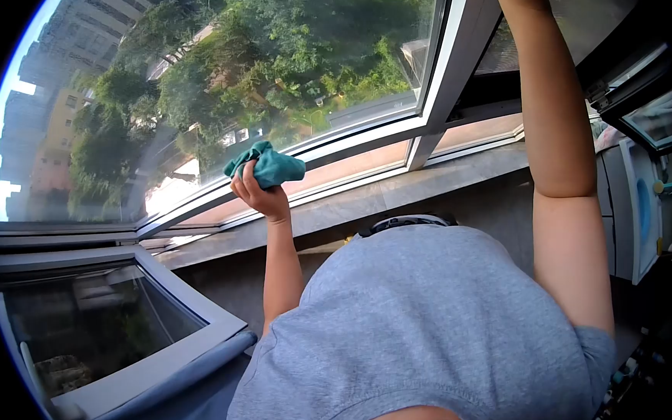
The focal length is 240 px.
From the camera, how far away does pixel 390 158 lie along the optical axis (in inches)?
39.24

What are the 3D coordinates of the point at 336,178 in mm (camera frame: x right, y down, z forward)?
(1, -135, 1012)

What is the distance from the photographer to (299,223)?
3.590ft

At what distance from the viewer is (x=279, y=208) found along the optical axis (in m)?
0.455

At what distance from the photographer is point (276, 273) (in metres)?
0.449

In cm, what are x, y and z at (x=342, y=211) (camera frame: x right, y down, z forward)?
(2.7, 0.9, 106.0)

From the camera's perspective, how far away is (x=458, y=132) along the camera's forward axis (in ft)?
3.168

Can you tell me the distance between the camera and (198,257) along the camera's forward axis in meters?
1.227

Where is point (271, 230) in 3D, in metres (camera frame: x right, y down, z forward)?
(-0.133, 0.041, 0.473)

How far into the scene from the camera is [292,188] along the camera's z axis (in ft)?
3.449

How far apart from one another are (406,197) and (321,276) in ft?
2.632

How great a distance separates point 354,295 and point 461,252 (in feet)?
0.399

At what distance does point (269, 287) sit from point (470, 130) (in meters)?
1.076

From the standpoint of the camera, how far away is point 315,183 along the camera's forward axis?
3.386 feet

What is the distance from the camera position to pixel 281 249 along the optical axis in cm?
46.3
